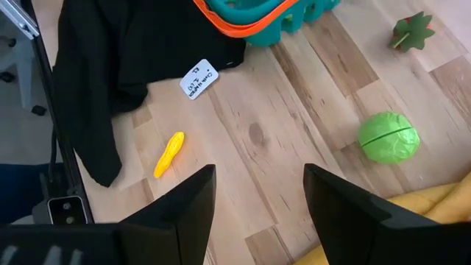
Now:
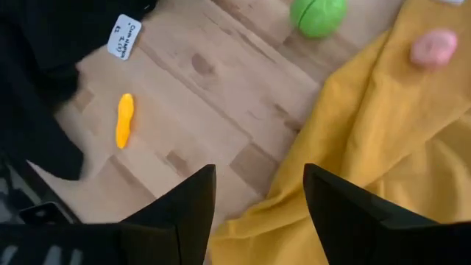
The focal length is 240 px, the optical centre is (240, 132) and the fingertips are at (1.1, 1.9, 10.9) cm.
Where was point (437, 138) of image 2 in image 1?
out of view
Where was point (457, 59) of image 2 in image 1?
out of view
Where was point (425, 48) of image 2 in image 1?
out of view
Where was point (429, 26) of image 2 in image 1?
out of view
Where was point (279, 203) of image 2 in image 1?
out of view
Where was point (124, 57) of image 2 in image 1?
[191, 97]
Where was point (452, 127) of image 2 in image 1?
out of view
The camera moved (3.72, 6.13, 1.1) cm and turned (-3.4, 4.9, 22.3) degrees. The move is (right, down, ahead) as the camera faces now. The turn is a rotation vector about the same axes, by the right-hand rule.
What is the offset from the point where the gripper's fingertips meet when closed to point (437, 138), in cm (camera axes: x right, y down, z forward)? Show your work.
Match in image 1: out of view, so can't triangulate
Depth ≈ 22.4 cm
Right of the camera ≈ 18.6 cm
Down from the camera ≈ 0.6 cm
From the fingertips = (right, down, depth) - fingertips = (18.6, 0.6, 22.4) - (1.1, 1.9, 10.9) = (17.5, -1.3, 11.5) cm
Would closing now pinch that exact spot? no
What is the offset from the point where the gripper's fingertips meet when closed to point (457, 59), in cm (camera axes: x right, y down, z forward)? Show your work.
Match in image 1: out of view, so can't triangulate
Depth ≈ 21.2 cm
Right of the camera ≈ 19.4 cm
Down from the camera ≈ -6.5 cm
From the fingertips = (right, down, depth) - fingertips = (19.4, -6.5, 21.2) - (1.1, 1.9, 10.9) = (18.3, -8.4, 10.3) cm
Would closing now pinch that exact spot? no
